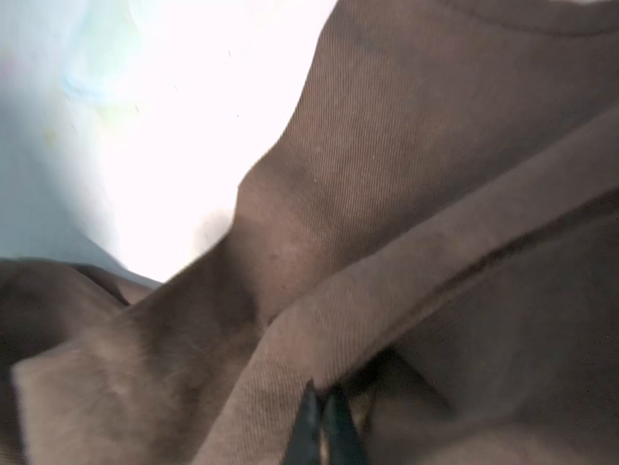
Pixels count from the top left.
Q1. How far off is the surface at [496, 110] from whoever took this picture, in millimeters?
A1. Maybe 103 millimeters.

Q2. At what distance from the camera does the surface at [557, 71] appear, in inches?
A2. Estimated at 3.8 inches.

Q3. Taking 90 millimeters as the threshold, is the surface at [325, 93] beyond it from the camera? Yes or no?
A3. Yes.

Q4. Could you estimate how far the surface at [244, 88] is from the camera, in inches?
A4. It's roughly 6.5 inches from the lens.

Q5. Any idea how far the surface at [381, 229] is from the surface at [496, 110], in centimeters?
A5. Around 6.3 centimeters, point to point.

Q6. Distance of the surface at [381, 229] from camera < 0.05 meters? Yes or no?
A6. No.

